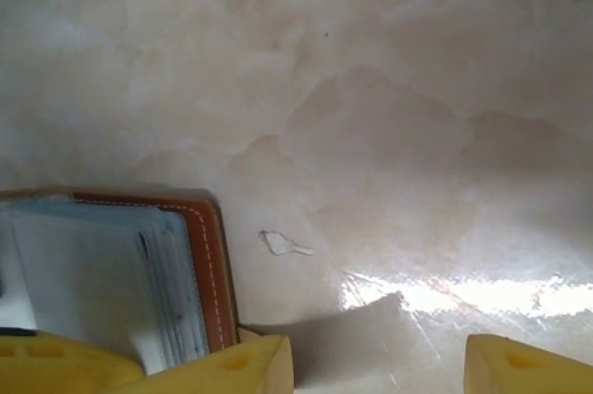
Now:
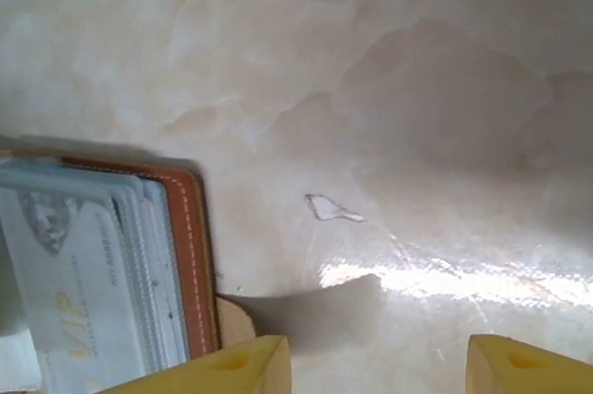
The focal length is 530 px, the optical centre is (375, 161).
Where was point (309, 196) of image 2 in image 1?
[263, 232]
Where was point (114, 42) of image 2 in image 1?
[78, 92]
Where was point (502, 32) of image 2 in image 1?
[426, 77]
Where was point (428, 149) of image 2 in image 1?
[368, 185]
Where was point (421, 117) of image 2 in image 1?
[360, 156]
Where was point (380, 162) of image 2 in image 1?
[326, 199]
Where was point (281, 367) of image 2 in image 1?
on the gripper
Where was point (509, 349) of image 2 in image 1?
on the gripper
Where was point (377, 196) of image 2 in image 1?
[325, 230]
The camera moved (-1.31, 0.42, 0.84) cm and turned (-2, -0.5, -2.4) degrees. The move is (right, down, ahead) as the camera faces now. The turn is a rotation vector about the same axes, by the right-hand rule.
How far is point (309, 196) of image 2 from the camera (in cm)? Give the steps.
Match in image 1: (263, 232)
Lens distortion: small
Corrected for the turn = (263, 232) rotated by (2, 0.5, 2.4) degrees = (266, 209)
Shift in x = 266 − 309 = -43 px
Pixels from centre = 266 − 375 = -109 px
Depth = (focal length × move right − pixels from centre × move ahead) / shift = (530 × (-1.31) − (-109) × 0.84) / (-43) = (-694.3 − (-91.56)) / (-43) = -602.74 / (-43) = 14.0 cm
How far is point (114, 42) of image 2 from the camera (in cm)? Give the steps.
Match in image 1: (78, 92)
Lens distortion: small
Corrected for the turn = (78, 92) rotated by (2, 0.5, 2.4) degrees = (86, 61)
Shift in x = 86 − 114 = -28 px
Pixels from centre = 86 − 375 = -289 px
Depth = (focal length × move right − pixels from centre × move ahead) / shift = (530 × (-1.31) − (-289) × 0.84) / (-28) = (-694.3 − (-242.76)) / (-28) = -451.54 / (-28) = 16.1 cm
